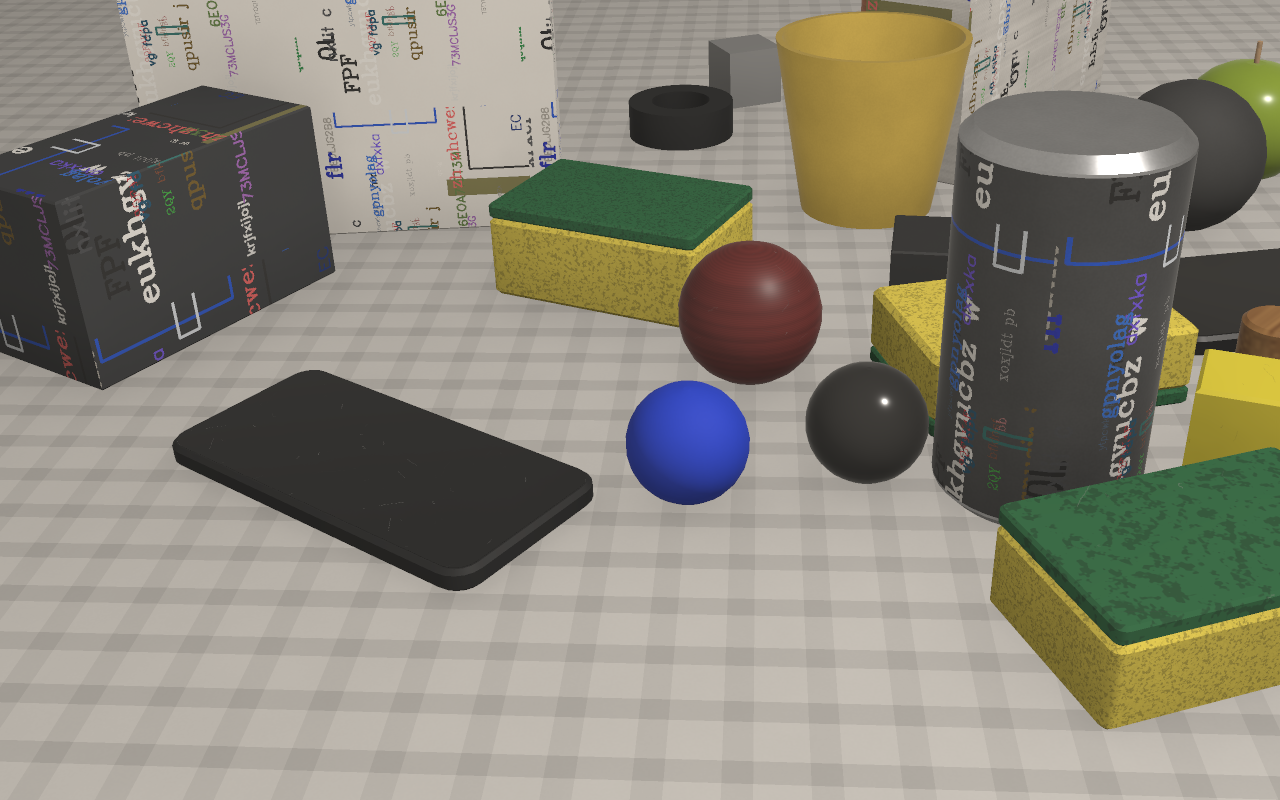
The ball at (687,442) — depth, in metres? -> About 0.429 m
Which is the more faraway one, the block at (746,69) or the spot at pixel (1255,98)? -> The block at (746,69)
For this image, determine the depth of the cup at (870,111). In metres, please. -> About 0.612 m
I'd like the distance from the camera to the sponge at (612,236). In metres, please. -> About 0.559 m
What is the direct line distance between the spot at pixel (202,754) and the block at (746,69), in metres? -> About 0.554 m
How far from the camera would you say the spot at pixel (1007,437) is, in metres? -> About 0.418 m
